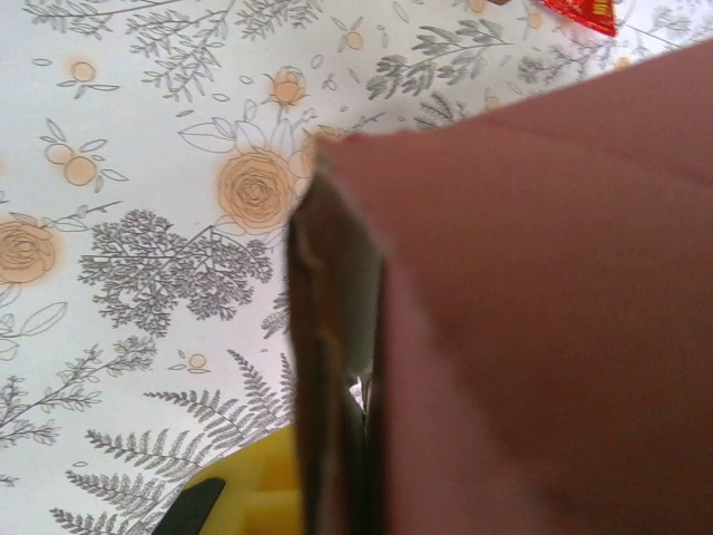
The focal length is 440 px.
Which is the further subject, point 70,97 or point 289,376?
point 289,376

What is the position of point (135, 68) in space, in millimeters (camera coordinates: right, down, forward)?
(-102, -90, 194)

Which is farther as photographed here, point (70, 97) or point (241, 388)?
point (241, 388)

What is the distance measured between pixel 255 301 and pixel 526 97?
220 mm

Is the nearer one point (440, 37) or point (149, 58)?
point (149, 58)

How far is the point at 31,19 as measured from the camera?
177 millimetres

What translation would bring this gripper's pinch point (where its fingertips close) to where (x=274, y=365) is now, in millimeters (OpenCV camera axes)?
(-48, 18, 141)

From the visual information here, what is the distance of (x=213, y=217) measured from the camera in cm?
21.4

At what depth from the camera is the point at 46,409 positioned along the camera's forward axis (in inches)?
7.57

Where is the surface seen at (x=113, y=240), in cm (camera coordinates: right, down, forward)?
(-11.3, -1.3, 19.7)

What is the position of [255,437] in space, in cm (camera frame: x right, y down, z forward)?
(-5.7, 9.2, 23.4)

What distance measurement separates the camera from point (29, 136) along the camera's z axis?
0.180m

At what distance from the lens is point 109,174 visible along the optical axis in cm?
19.4

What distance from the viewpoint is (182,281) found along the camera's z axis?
0.692 feet

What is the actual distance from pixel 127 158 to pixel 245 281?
0.079m

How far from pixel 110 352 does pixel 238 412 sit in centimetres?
7.0

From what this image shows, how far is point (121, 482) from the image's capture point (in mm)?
208

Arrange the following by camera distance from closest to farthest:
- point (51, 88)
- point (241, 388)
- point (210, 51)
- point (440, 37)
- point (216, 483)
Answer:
point (216, 483) → point (51, 88) → point (210, 51) → point (241, 388) → point (440, 37)

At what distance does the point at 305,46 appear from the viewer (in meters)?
0.224

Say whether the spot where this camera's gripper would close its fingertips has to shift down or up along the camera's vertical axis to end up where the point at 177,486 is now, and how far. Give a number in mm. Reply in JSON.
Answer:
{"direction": "down", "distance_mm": 77}

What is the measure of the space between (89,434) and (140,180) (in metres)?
0.121

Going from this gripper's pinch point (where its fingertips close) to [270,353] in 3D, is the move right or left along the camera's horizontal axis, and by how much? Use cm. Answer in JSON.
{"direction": "left", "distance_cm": 5.0}

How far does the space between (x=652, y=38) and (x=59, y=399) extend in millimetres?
456

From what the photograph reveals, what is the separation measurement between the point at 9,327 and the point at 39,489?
76 mm

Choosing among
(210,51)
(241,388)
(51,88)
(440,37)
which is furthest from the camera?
(440,37)

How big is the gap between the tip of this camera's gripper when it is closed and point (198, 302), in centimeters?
14.8

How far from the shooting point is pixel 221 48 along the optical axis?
0.208m
